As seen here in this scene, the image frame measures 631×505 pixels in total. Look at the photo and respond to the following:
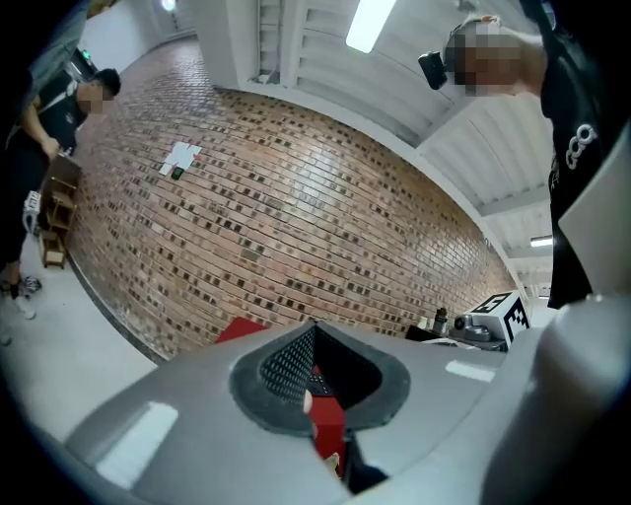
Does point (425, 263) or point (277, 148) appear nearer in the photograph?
point (277, 148)

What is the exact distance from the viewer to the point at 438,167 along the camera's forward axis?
1.35 metres

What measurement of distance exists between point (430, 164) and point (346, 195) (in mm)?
1263

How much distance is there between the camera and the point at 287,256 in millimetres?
918

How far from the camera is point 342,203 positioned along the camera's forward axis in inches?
40.42

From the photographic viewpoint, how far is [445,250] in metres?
1.22

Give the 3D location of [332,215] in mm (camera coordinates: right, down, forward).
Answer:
(119, -235, 1003)

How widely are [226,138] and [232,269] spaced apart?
1.01 metres

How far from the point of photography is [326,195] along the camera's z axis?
1009mm

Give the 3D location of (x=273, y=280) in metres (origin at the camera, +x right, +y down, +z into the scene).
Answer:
(-0.258, 0.191, 0.888)

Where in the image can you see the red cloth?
[328, 430]

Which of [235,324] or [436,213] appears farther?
[436,213]

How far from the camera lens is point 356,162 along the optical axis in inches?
42.87

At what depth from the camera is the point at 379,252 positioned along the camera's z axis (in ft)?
3.45

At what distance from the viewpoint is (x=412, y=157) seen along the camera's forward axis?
1.25 meters

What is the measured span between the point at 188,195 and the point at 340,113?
148.8 centimetres

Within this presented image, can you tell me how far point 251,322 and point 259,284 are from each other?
0.24 metres

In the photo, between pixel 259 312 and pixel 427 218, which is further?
pixel 427 218
